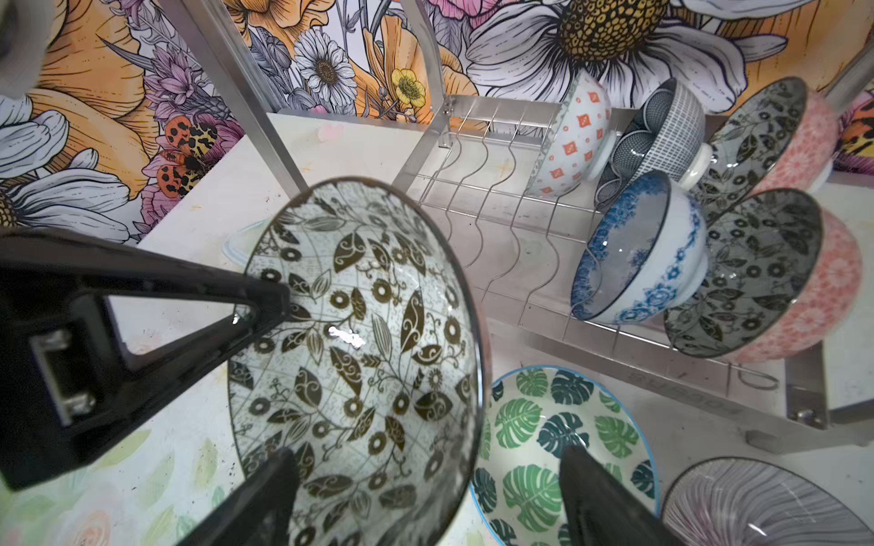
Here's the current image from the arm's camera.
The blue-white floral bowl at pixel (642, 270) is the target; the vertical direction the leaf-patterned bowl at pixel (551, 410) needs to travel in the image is up.
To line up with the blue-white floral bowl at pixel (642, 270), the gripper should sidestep right.
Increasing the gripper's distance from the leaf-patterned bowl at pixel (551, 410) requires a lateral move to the left.
